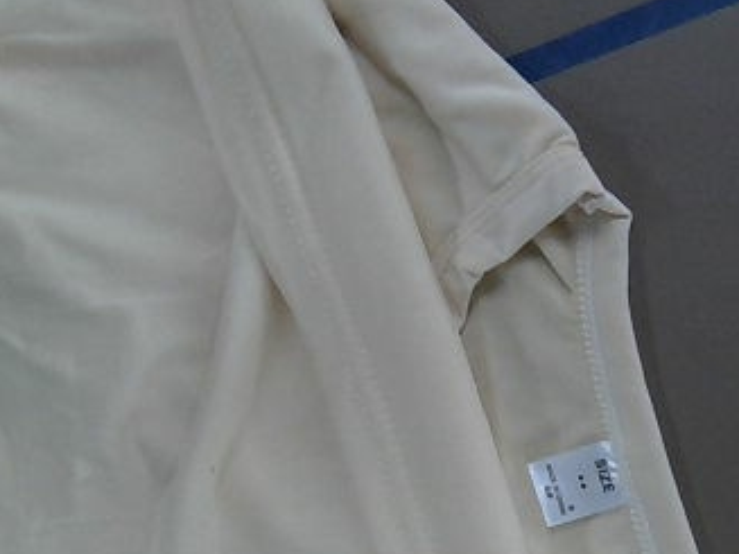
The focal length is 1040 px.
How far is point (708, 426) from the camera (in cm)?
30.5
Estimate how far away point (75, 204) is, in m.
0.36
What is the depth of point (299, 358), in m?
0.33
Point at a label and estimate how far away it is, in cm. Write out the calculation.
Pixel: (579, 482)
Opposite edges: (536, 497), (622, 468)
Size in pixels = √((622 − 536)² + (497 − 468)²) = 91 px
Real size ≈ 2.8 cm
Distance = focal length × real size / size in pixels = 1040 × 2.8 / 91 = 32.0 cm
